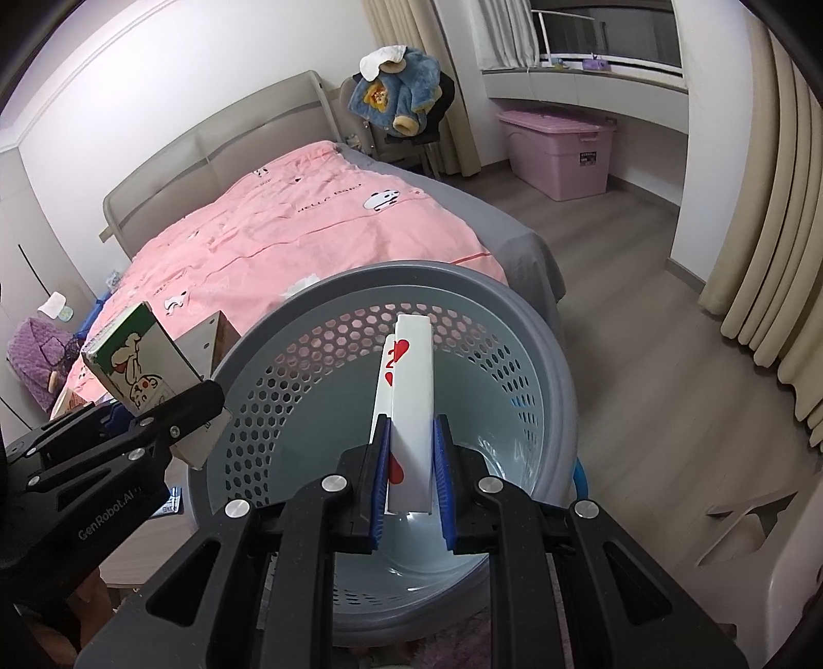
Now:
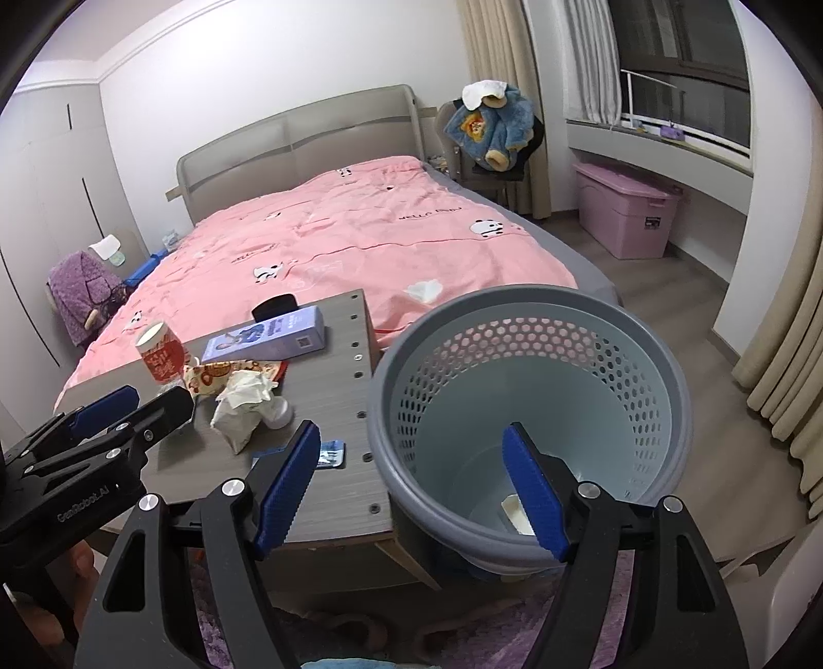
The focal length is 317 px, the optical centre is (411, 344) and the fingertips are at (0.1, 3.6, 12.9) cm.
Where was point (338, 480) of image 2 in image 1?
[174, 527]
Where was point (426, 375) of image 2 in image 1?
[275, 386]
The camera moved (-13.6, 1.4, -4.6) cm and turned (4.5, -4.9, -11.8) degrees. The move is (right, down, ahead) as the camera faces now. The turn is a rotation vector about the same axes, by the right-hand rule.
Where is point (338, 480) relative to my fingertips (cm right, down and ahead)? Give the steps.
Match in image 1: (174, 527)
Lens distortion: too large to triangulate
Depth by eye ≈ 21.7 cm
Right of the camera ≈ -5.5 cm
Down from the camera ≈ 10.2 cm
Offset = (right, down, depth) − fingertips = (-5.5, 10.2, 21.7) − (0.1, 3.6, 12.9) = (-5.6, 6.6, 8.8) cm
Between the fingers? no
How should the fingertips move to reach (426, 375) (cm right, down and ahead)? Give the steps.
Match in image 1: (275, 386)
Lens distortion: too large to triangulate
Depth by eye ≈ 31.9 cm
Right of the camera = (x − centre x) × depth ÷ focal length = (426 − 411) × 31.9 ÷ 317 = 1.5 cm
Down from the camera = (y − centre y) × depth ÷ focal length = (375 − 344) × 31.9 ÷ 317 = 3.1 cm
Offset = (right, down, depth) − fingertips = (1.5, 3.1, 31.9) − (0.1, 3.6, 12.9) = (1.4, -0.5, 19.0) cm
Between the fingers? no
